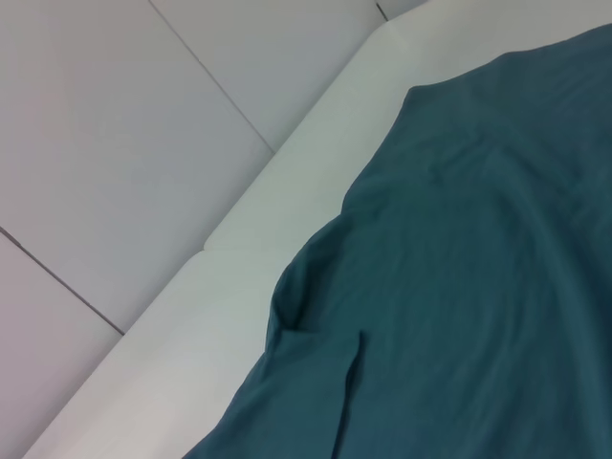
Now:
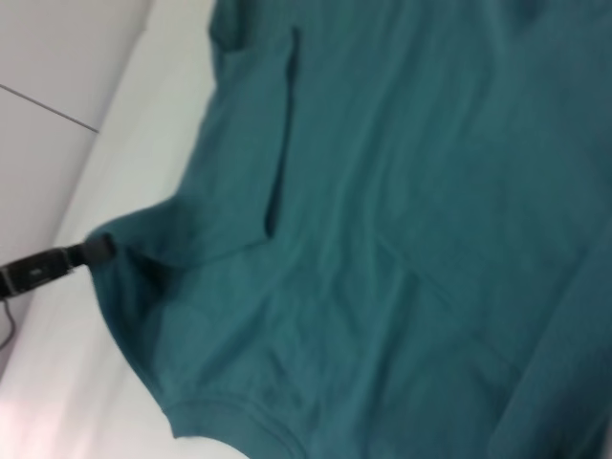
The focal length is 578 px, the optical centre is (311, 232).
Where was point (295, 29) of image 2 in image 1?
[362, 333]
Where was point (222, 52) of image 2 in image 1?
[281, 326]
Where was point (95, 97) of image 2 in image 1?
[132, 300]
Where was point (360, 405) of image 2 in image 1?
out of view
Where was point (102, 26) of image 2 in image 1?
[165, 237]
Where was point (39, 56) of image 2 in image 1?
[95, 252]
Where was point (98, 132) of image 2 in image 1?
[121, 335]
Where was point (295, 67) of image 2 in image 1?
[357, 379]
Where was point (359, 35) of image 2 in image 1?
[437, 380]
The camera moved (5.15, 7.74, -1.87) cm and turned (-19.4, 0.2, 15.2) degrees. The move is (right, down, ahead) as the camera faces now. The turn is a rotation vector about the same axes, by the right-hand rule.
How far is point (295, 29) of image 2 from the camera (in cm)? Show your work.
Same point in image 1: (362, 333)
Lens distortion: small
With the camera's turn undone = (362, 333) rotated by (19.4, -0.2, -15.2) degrees = (359, 121)
Parallax in y = 121 − 29 = 92 px
Pixels from centre = 121 − 232 = -111 px
Depth = (focal length × move down − pixels from centre × move ahead) ÷ parallax = (578 × 7.74 − (-111) × (-1.87)) ÷ 92 = (4473.72 − 207.57) ÷ 92 = 4266.15 ÷ 92 = 46.4 cm
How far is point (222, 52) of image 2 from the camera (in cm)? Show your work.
Same point in image 1: (281, 326)
Lens distortion: small
With the camera's turn undone = (281, 326) rotated by (19.4, -0.2, -15.2) degrees = (279, 136)
Parallax in y = 136 − 52 = 84 px
Pixels from centre = 136 − 232 = -96 px
Depth = (focal length × move down − pixels from centre × move ahead) ÷ parallax = (578 × 7.74 − (-96) × (-1.87)) ÷ 84 = (4473.72 − 179.52) ÷ 84 = 4294.2 ÷ 84 = 51.1 cm
